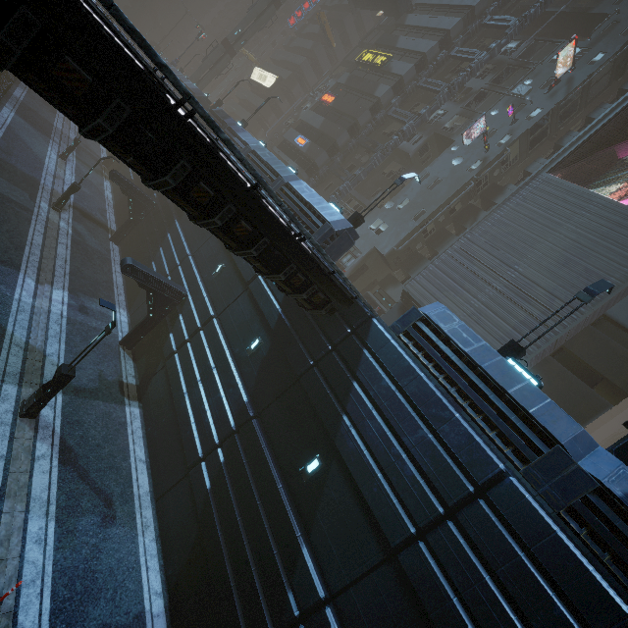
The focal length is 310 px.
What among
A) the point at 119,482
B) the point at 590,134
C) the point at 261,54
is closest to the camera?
the point at 119,482

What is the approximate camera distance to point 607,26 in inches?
1019

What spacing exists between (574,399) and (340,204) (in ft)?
86.5

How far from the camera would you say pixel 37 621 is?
27.4 feet

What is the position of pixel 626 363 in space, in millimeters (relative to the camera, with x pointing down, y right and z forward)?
(2848, 17962, 18047)

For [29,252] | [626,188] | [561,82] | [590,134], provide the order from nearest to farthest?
[29,252]
[590,134]
[561,82]
[626,188]

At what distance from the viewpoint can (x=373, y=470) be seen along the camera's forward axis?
9.23m

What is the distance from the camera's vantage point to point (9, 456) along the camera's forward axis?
10.4 meters

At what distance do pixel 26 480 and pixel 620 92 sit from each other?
43453mm

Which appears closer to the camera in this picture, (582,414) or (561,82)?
(582,414)

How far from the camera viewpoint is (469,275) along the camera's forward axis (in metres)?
21.6

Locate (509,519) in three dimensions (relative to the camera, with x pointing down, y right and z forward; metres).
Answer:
(4.80, 4.57, 7.32)

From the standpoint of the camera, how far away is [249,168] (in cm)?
606

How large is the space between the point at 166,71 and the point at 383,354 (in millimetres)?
8918

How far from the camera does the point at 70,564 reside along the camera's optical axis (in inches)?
381

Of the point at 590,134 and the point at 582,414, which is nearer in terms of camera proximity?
the point at 582,414

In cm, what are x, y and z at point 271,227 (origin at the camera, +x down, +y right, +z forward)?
(-225, -111, 815)

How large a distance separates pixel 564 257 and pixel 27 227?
32555 mm

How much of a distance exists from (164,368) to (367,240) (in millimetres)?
20631

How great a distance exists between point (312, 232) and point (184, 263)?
28.8ft

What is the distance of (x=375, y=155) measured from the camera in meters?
30.3

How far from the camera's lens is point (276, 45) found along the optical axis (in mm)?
68938

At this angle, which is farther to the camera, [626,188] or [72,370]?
[626,188]
